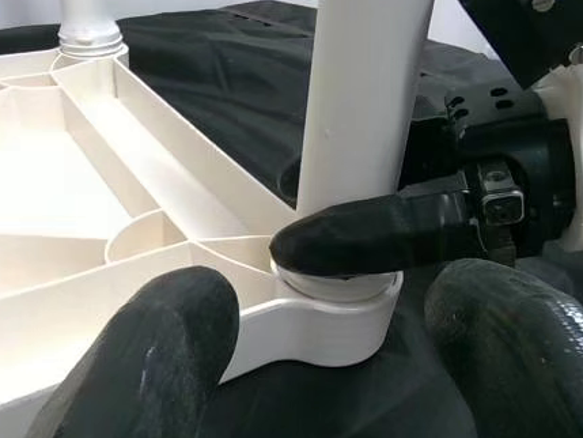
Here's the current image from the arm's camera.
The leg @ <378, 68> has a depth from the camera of 165 millimeters.
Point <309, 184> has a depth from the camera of 192 millimeters.
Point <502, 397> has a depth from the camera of 71 millimeters.
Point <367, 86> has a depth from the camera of 168 millimeters.
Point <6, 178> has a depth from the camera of 311 millimeters.
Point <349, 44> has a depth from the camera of 163 millimeters.
